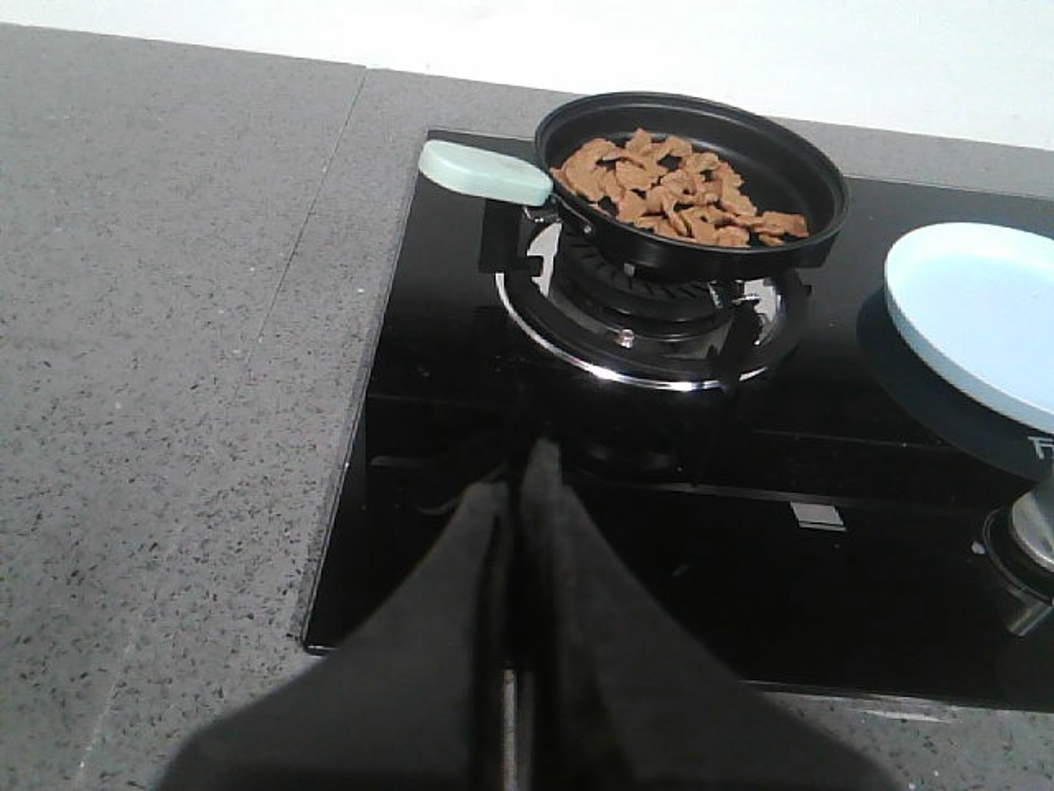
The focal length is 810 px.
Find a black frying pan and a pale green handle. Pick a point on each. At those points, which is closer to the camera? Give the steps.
Black frying pan: at (788, 173), depth ≈ 45.6 cm
Pale green handle: at (463, 168), depth ≈ 32.3 cm
Depths: 32.3 < 45.6
Answer: pale green handle
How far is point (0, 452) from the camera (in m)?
0.34
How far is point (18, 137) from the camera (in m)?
0.53
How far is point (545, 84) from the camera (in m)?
0.68
